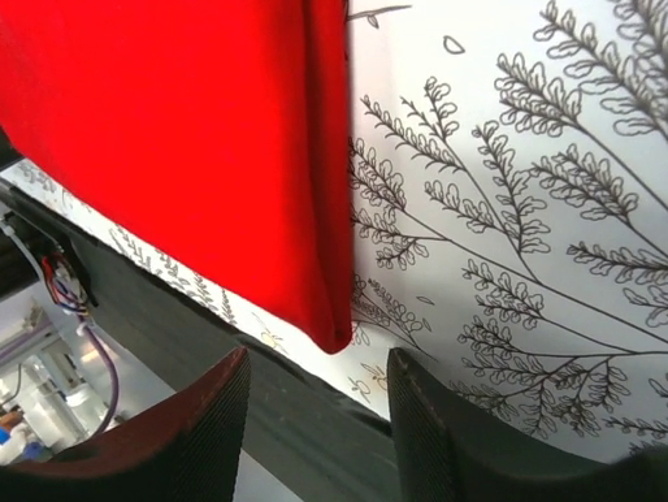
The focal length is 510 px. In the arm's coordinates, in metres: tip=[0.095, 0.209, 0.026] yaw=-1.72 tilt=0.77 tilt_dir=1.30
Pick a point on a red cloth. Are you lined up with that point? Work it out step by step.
Red cloth: pixel (182, 100)
Going straight down, the gripper lands at: (331, 346)
Offset right in the picture ≈ -0.055 m
Offset up in the picture ≈ 0.058 m
Picture right, in the arm's axes = (cos(yaw), sin(yaw)) = (cos(-1.72), sin(-1.72)) = (-0.149, -0.989)
Picture up, in the arm's axes = (-sin(yaw), cos(yaw)) = (0.989, -0.149)
Move = offset right × picture right + offset up × picture up = -0.055 × (-0.149, -0.989) + 0.058 × (0.989, -0.149) = (0.066, 0.046) m
New position = tip + move = (0.095, 0.209) + (0.066, 0.046) = (0.161, 0.255) m
Length of the move = √(0.066² + 0.046²) = 0.080 m
Lined up (within 0.02 m)? 0.080 ≥ 0.02, so no
